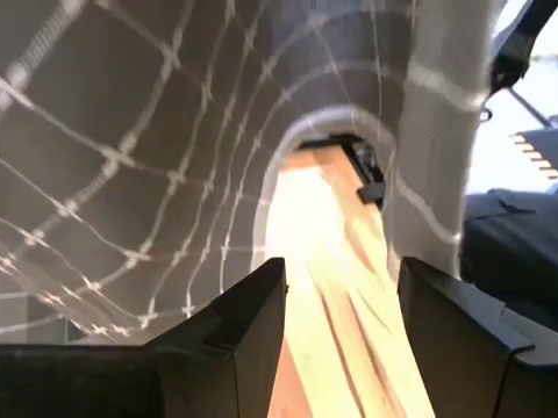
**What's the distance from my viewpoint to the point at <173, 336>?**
0.064 meters.

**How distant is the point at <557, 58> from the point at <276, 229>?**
3.203 meters.

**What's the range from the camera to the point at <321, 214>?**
0.496 meters.

